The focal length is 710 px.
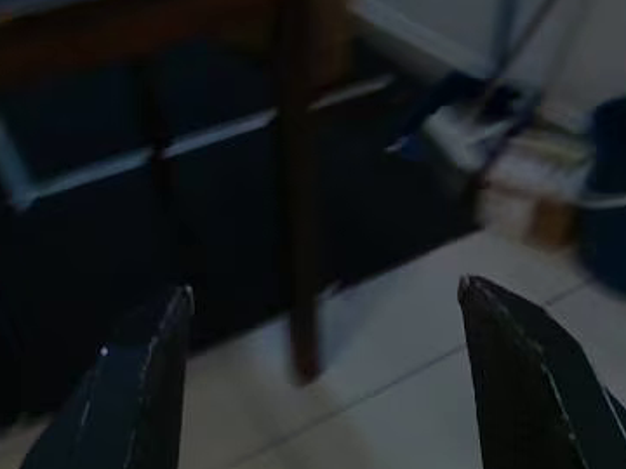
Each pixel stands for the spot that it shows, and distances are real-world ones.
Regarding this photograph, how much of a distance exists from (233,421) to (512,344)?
93.7 cm

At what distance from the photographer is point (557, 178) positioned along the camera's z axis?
121.8 cm

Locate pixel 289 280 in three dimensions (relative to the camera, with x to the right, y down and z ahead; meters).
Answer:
(-0.032, 0.059, 0.920)

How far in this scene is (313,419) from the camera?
3.247ft

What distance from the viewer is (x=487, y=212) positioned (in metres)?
1.269

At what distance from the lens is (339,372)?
1.048m

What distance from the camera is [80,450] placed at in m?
0.072

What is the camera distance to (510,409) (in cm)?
9.3

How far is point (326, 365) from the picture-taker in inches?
41.71

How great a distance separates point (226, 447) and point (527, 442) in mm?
921

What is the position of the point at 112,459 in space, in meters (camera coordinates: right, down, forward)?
(-0.020, 0.023, 0.071)

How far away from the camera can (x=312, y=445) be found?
960 millimetres

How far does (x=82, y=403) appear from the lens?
79 millimetres

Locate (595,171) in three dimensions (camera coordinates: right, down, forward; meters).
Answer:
(0.432, -0.099, 1.114)
